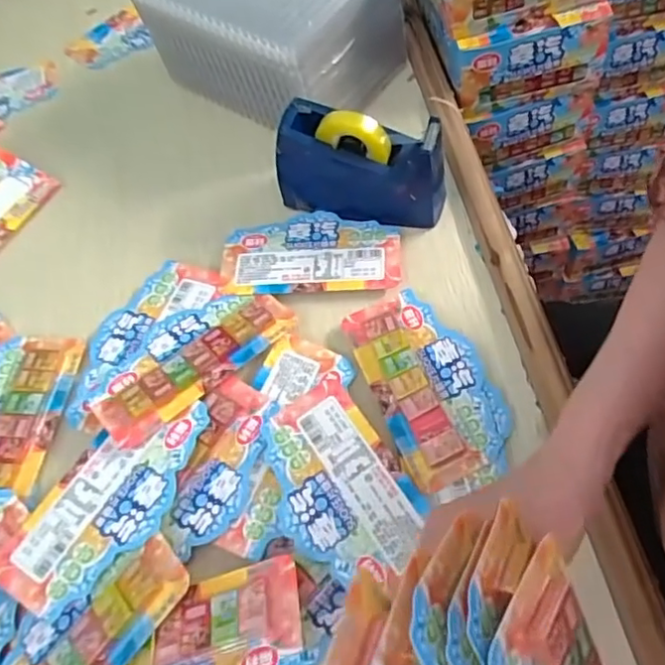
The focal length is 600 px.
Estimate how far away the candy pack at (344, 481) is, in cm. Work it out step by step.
Edge pixels: (297, 398), (393, 575)
True size ≈ 13.1 cm
Size in pixels = √((393 − 297)² + (575 − 398)²) = 201 px
Distance from the camera = focal length × true size / size in pixels = 600 × 13.1 / 201 = 39.1 cm
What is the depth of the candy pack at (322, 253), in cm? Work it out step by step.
Edge pixels: (222, 256), (401, 249)
True size ≈ 14.9 cm
Size in pixels = √((401 − 222)² + (256 − 249)²) = 179 px
Distance from the camera = focal length × true size / size in pixels = 600 × 14.9 / 179 = 49.9 cm
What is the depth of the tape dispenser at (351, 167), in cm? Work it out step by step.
Edge pixels: (275, 152), (444, 176)
True size ≈ 14.1 cm
Size in pixels = √((444 − 275)² + (176 − 152)²) = 171 px
Distance from the camera = focal length × true size / size in pixels = 600 × 14.1 / 171 = 49.5 cm
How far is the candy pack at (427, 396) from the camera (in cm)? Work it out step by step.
Edge pixels: (389, 294), (481, 486)
True size ≈ 15.2 cm
Size in pixels = √((481 − 389)² + (486 − 294)²) = 213 px
Distance from the camera = focal length × true size / size in pixels = 600 × 15.2 / 213 = 42.8 cm
